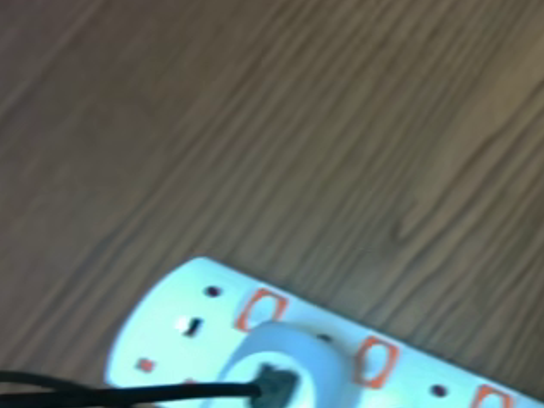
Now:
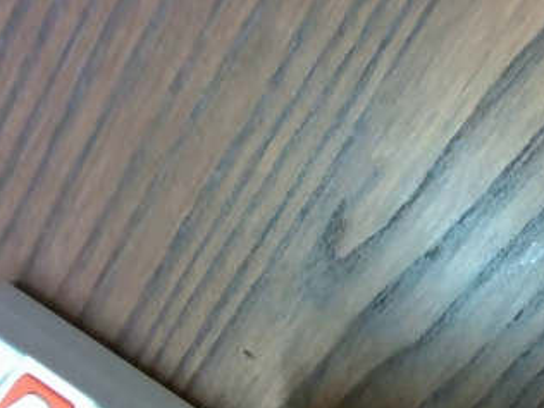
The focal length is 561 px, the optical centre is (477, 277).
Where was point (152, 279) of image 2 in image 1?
[304, 256]
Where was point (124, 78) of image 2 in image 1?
[291, 169]
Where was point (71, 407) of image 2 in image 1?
[287, 299]
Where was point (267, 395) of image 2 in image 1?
[367, 301]
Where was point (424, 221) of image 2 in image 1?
[436, 218]
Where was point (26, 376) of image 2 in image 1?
[262, 288]
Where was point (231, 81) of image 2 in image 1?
[346, 169]
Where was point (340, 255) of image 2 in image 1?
[400, 236]
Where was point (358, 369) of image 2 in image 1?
[411, 282]
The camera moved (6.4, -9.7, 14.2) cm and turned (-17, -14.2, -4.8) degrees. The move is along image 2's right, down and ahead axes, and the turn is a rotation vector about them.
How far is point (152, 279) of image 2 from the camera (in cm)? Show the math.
Match in image 1: (304, 256)
Lens distortion: small
With the camera's turn undone = (304, 256) rotated by (17, 14.2, 4.8) degrees = (453, 77)
Parallax in x = 453 − 152 = 301 px
Pixels from centre = 453 − 477 = -24 px
Depth = (focal length × move right − pixels from centre × move ahead) ÷ parallax = (561 × 6.4 − (-24) × 14.2) ÷ 301 = (3590.4 − (-340.8)) ÷ 301 = 3931.2 ÷ 301 = 13.1 cm
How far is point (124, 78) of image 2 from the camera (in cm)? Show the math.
Match in image 1: (291, 169)
Lens distortion: small
With the camera's turn undone = (291, 169) rotated by (17, 14.2, 4.8) degrees = (443, -21)
Parallax in x = 443 − 124 = 319 px
Pixels from centre = 443 − 477 = -34 px
Depth = (focal length × move right − pixels from centre × move ahead) ÷ parallax = (561 × 6.4 − (-34) × 14.2) ÷ 319 = (3590.4 − (-482.8)) ÷ 319 = 4073.2 ÷ 319 = 12.8 cm
